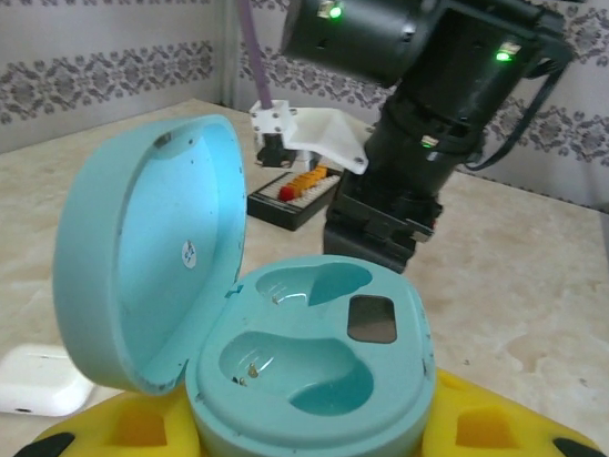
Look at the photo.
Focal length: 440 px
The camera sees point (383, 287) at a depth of 8.9 centimeters.
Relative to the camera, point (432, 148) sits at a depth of 24.1 centimeters.
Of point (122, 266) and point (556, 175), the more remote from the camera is point (556, 175).
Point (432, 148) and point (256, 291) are 18.1 centimeters apart.
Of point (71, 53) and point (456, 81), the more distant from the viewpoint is point (71, 53).
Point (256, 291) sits 9.0 centimeters from the camera.
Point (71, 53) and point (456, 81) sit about 57.3 centimeters from each other.
